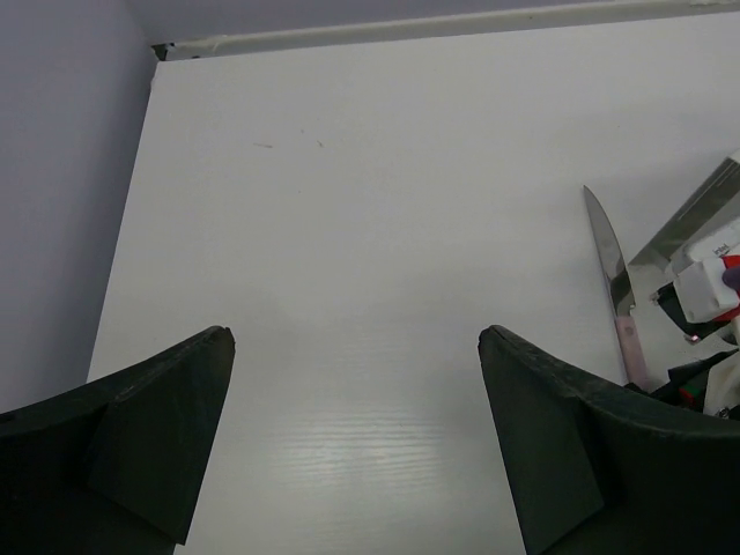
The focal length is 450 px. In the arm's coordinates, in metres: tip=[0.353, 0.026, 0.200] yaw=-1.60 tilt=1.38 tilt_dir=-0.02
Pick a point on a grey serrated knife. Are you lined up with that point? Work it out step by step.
Grey serrated knife: at (607, 248)
Where the gripper would land if it went straight down: (387, 434)
Offset right in the image ≈ 0.181 m
Offset up in the image ≈ 0.139 m
Image right, in the arm's axes = (cos(yaw), sin(yaw)) = (cos(-1.60), sin(-1.60)) = (-0.029, -1.000)
Image up, in the arm's axes = (-sin(yaw), cos(yaw)) = (1.000, -0.029)
Move = offset right × image right + offset up × image up = 0.181 × (-0.029, -1.000) + 0.139 × (1.000, -0.029) = (0.134, -0.185) m
Goal = tip + move = (0.353, 0.026) + (0.134, -0.185) = (0.487, -0.159) m
Length of the move = √(0.134² + (-0.185)²) = 0.228 m
Lined up (within 0.02 m)? 0.228 ≥ 0.02, so no
